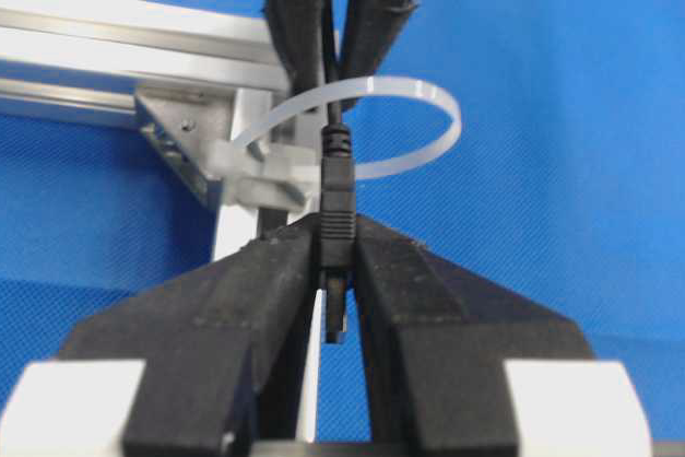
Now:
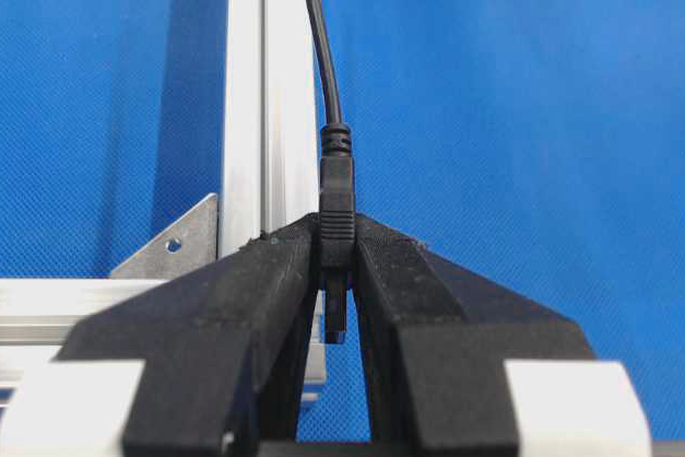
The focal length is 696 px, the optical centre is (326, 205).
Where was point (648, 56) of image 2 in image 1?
out of view
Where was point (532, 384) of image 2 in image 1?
on the gripper
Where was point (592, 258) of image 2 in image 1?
out of view
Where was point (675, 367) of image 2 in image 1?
out of view
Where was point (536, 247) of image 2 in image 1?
out of view
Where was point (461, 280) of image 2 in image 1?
on the gripper
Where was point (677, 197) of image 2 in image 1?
out of view
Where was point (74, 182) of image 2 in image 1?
out of view
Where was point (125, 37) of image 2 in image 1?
out of view
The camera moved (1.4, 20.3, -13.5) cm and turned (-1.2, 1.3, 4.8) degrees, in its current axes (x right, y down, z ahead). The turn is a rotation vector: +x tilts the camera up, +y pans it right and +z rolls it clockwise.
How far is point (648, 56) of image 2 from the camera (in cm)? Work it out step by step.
Same point in image 1: out of view, so can't triangulate
Estimated depth ≈ 30.6 cm
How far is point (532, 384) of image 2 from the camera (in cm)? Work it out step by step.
Same point in image 1: it moves with the camera, so can't triangulate
Estimated depth ≈ 6.6 cm
